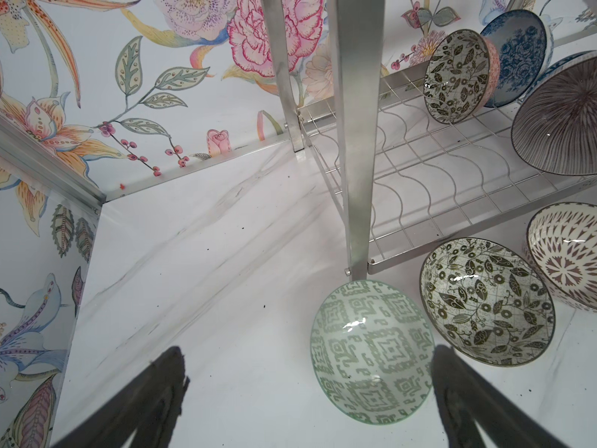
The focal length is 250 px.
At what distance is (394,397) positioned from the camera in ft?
0.80

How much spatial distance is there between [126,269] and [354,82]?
1.467 feet

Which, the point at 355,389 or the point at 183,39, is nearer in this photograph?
the point at 355,389

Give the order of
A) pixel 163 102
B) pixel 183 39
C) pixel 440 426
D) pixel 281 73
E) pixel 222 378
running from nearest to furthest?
pixel 440 426
pixel 222 378
pixel 281 73
pixel 183 39
pixel 163 102

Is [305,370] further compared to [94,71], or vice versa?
[94,71]

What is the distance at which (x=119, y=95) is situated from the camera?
41.3cm

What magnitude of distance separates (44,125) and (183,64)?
0.24m

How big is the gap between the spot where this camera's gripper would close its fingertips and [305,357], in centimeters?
23.0

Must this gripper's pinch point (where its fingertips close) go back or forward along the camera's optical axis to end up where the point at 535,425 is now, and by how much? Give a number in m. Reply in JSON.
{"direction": "back", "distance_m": 0.036}

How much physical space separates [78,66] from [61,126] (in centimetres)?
10.9

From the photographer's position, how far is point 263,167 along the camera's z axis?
1.534 ft

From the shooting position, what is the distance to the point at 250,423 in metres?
0.28

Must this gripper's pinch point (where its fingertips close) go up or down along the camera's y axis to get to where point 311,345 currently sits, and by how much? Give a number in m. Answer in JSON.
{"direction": "down", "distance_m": 0.066}

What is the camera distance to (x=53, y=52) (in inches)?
13.89

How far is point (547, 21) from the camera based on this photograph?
1.600ft

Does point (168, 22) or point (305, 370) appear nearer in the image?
point (305, 370)

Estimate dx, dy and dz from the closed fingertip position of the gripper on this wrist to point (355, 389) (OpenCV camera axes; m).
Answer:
(0.056, 0.111, 0.165)

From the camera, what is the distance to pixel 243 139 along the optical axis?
52.7cm

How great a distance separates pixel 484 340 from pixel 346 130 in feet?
0.88

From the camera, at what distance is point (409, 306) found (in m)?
0.26

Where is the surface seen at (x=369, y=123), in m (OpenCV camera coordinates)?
(0.037, -0.049, 0.128)

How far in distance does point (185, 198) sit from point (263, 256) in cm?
19.9

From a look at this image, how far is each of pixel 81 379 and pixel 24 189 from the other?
305mm

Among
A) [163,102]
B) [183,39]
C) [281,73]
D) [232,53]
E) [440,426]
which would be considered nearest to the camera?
[440,426]

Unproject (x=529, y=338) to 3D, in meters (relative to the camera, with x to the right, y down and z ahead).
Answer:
(0.219, 0.101, 0.232)

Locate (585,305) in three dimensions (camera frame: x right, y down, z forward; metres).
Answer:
(0.265, 0.070, 0.222)

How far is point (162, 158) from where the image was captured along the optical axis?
0.52 meters
